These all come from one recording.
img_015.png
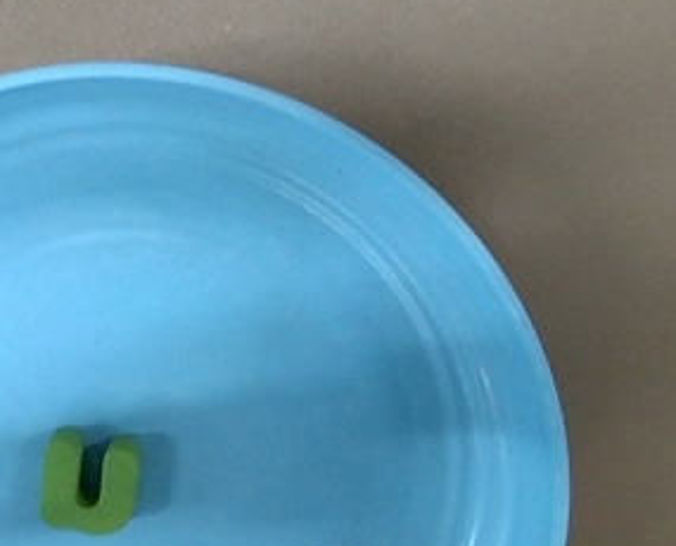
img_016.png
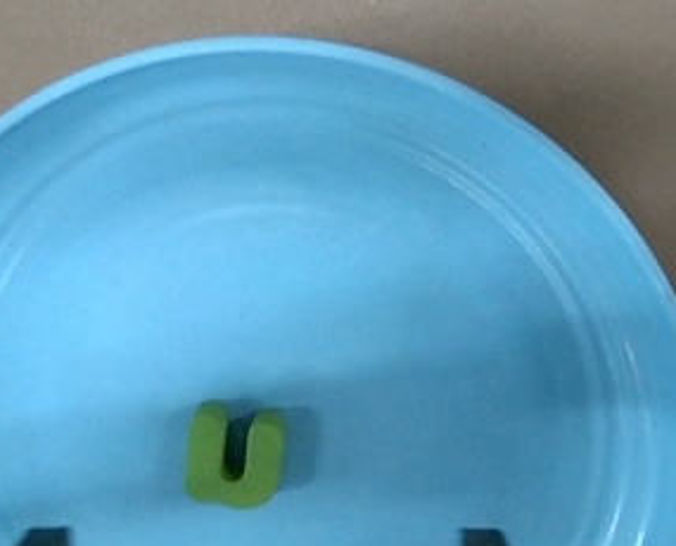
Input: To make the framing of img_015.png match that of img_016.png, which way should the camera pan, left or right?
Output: left
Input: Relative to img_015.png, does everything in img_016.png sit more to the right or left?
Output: right
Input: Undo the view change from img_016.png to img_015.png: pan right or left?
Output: left
